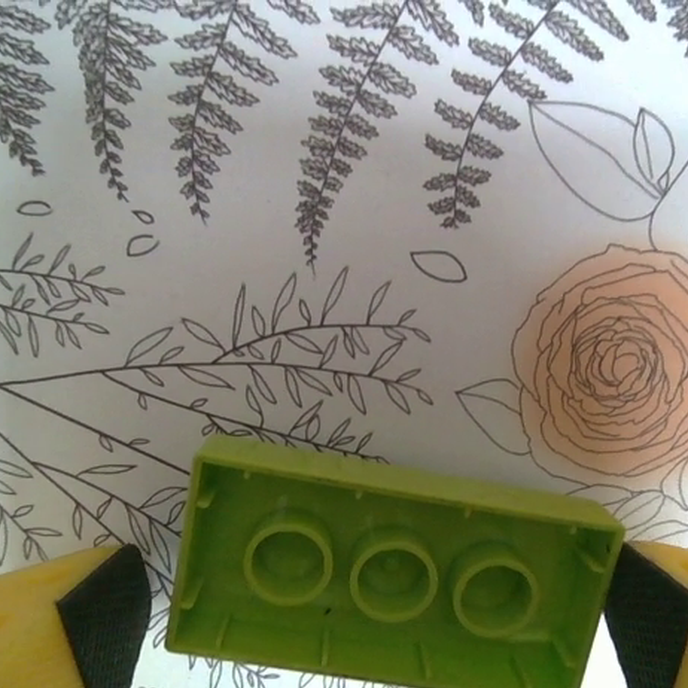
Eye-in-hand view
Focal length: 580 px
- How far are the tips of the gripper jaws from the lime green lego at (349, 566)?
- 7 mm away.
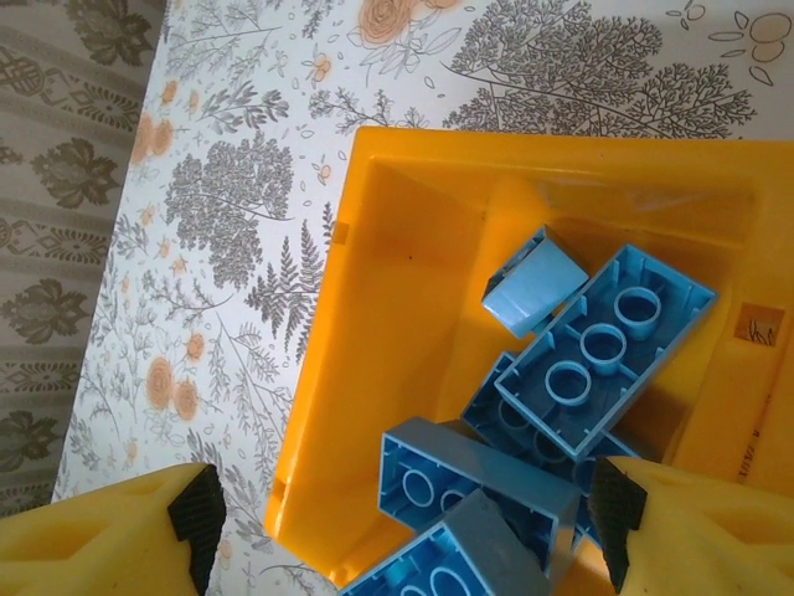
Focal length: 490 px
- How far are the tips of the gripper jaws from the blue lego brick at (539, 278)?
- 90 mm away.
